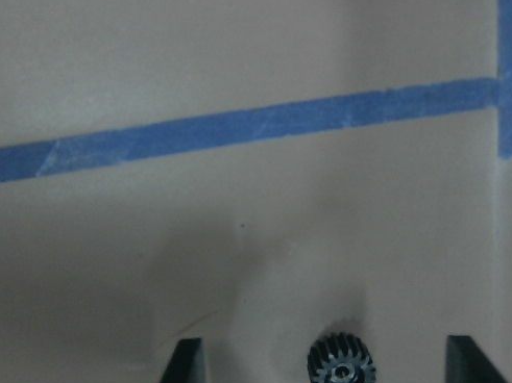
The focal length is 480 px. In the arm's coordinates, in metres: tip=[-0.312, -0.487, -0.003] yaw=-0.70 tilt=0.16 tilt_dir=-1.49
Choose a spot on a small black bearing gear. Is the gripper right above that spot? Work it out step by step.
Small black bearing gear: at (342, 371)
Going straight down, the gripper lands at: (322, 355)
Error right in the picture: about 0.007 m
Error up in the picture: about -0.006 m
Picture right, in the arm's axes = (cos(yaw), sin(yaw)) = (cos(-0.70), sin(-0.70)) = (0.765, -0.644)
Picture up, in the arm's axes = (-sin(yaw), cos(yaw)) = (0.644, 0.765)
Move = error right * picture right + error up * picture up = 0.007 * (0.765, -0.644) + (-0.006) * (0.644, 0.765) = (0.001, -0.009) m
Goal = tip + move = (-0.312, -0.487) + (0.001, -0.009) = (-0.311, -0.496) m
Distance to move = sqrt(0.001^2 + (-0.009)^2) = 0.009 m
Lined up (within 0.02 m)? 0.009 < 0.02, so yes
